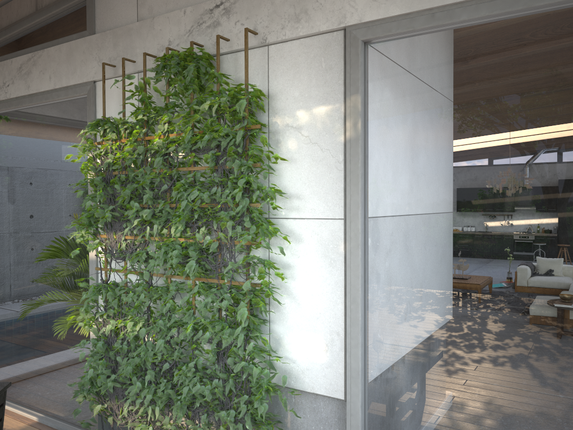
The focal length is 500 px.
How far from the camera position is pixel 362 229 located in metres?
2.50

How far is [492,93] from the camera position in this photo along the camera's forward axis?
2.18 metres

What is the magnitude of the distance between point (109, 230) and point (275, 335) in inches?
53.2

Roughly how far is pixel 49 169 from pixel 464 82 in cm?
319

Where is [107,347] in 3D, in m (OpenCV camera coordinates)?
(-1.21, 0.89, 3.34)

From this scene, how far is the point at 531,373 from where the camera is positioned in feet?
6.94

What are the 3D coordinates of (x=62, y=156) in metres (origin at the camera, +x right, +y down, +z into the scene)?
(-1.74, -0.45, 3.85)

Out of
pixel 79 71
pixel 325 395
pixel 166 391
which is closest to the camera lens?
pixel 325 395

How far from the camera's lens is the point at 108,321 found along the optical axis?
3343 millimetres

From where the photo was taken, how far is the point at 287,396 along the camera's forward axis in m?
2.84

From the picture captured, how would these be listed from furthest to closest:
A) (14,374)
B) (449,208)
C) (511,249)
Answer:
(14,374), (449,208), (511,249)

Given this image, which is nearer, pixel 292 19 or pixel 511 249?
pixel 511 249

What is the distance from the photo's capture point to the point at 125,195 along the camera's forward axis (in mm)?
3012

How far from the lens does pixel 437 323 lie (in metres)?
2.33

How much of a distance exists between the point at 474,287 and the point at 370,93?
106 cm

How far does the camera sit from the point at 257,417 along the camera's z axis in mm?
2697

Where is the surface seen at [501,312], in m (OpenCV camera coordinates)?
(0.94, 0.43, 2.18)

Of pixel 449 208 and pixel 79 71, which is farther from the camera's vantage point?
pixel 79 71

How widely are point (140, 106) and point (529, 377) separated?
2762mm

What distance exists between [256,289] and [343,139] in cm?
93

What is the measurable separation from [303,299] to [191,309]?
73 centimetres

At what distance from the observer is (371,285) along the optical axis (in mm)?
2501

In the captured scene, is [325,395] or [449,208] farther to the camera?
[325,395]
